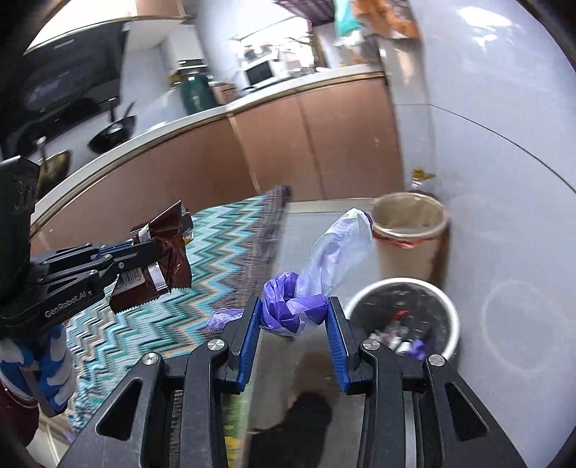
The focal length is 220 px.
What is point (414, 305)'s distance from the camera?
1.494ft

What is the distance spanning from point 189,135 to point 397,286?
1081 millimetres

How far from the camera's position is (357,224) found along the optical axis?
126mm

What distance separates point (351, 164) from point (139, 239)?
1119mm

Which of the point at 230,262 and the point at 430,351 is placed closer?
the point at 230,262

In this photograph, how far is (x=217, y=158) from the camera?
1.10 meters

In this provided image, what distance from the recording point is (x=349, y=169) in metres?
1.11

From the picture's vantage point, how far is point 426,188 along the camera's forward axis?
73.0 centimetres

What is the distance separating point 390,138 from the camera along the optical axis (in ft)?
3.01

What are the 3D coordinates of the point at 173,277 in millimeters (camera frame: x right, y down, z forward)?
(-97, 26, 161)

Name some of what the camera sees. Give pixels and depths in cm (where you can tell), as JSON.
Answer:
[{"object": "knotted purple plastic bag", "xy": [288, 306], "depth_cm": 10.5}, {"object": "stove pans", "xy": [111, 133]}]

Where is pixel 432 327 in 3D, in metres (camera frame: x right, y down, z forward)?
(0.320, 0.191, 0.413)

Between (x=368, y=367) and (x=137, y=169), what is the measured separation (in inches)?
38.37

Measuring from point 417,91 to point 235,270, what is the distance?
0.87 metres

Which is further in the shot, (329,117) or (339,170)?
(339,170)

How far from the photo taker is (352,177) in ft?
3.72

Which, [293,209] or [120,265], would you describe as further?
[293,209]

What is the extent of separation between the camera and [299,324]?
102 mm
